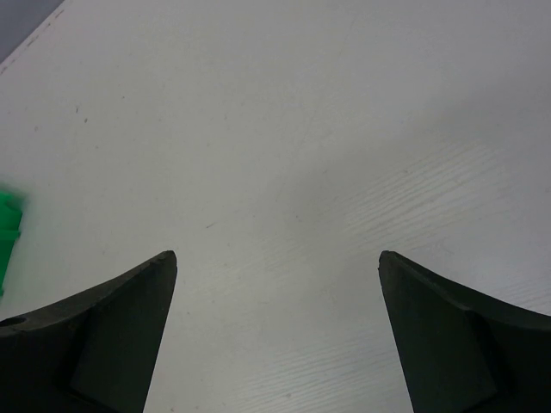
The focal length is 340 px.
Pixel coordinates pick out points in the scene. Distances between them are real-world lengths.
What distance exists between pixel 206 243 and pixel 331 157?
0.151m

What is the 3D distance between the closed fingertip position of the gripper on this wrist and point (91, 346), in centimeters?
8.2

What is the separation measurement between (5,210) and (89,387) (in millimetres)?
518

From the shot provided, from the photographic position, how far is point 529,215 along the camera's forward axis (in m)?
0.234

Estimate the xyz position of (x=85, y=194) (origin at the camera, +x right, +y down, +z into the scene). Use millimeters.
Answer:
(-252, -23, 430)

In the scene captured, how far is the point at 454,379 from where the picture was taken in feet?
0.284

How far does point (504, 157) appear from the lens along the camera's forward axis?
0.243 meters

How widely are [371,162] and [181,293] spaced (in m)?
0.230

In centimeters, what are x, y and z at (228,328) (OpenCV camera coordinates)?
(-5.2, 11.1, 32.4)

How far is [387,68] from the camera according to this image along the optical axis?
284 mm

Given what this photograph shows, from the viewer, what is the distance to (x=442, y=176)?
25.9cm

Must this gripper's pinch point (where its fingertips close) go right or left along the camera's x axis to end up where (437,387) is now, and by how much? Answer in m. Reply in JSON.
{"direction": "right", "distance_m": 0.046}

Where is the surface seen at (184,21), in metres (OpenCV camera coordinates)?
(-0.113, -0.220, 0.386)

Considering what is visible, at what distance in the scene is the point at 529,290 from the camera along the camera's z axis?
229 mm

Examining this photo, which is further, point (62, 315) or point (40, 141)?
point (40, 141)

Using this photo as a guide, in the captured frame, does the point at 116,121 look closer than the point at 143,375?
No

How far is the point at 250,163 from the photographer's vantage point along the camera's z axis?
0.331 m

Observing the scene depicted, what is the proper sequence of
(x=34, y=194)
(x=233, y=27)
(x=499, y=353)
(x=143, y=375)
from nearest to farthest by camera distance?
(x=499, y=353) < (x=143, y=375) < (x=233, y=27) < (x=34, y=194)

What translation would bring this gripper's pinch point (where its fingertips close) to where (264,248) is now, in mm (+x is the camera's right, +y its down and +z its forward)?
(-15, 16, 167)

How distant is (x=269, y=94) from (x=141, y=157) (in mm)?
173

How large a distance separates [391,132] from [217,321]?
0.775 ft

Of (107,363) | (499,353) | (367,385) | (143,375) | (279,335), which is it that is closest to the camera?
(499,353)

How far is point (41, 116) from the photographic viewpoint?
0.487m

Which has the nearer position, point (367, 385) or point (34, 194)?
point (367, 385)

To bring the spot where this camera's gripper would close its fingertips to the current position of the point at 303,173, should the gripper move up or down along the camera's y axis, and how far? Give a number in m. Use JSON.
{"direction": "up", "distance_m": 0.053}

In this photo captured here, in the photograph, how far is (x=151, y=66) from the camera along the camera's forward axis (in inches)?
15.82

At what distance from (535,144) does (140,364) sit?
0.276m
